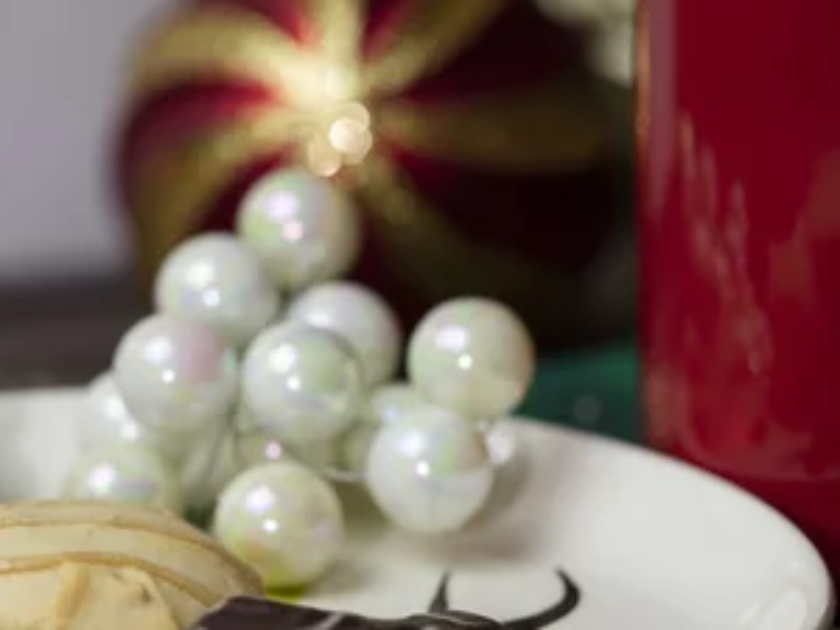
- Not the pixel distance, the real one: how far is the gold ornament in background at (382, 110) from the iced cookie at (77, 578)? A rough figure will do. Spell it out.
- Twenty-two centimetres
